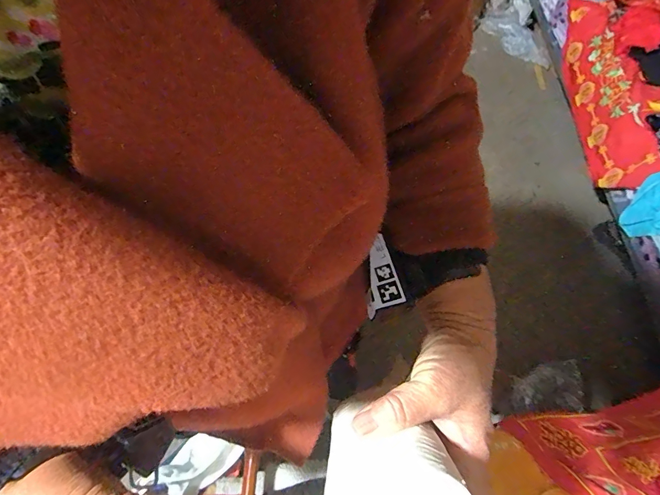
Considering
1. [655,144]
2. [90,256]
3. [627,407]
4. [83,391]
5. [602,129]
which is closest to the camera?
[90,256]

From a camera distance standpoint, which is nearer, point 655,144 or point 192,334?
point 192,334

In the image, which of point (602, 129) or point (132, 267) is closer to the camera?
point (132, 267)

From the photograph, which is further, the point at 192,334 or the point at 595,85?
the point at 595,85

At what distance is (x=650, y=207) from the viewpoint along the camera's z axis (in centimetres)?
104.9

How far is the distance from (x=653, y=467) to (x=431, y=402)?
0.645 meters

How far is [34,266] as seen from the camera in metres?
0.109

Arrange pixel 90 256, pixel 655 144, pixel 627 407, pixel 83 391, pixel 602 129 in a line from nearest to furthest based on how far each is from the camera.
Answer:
1. pixel 90 256
2. pixel 83 391
3. pixel 627 407
4. pixel 655 144
5. pixel 602 129

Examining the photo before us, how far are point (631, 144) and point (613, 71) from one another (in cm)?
26.6

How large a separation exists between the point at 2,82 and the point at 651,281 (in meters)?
1.387

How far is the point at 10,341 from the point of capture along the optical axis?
120mm

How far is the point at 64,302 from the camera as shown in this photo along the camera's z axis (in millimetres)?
118

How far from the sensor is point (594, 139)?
1219 mm

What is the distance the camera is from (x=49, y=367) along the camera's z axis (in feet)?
0.423

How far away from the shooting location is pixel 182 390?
0.148 metres

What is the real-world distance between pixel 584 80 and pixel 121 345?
5.190 feet

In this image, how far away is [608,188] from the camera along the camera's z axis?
1.182 m

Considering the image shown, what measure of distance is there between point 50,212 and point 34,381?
2.57 inches

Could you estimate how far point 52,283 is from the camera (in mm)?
113

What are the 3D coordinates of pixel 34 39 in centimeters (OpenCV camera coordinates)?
(-8.5, -6.0, 11.2)

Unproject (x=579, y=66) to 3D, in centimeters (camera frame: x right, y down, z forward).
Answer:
(85.0, -61.4, 129.8)

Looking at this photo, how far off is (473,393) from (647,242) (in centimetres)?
115.6

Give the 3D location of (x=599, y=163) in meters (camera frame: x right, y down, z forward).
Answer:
(0.866, -0.268, 1.223)
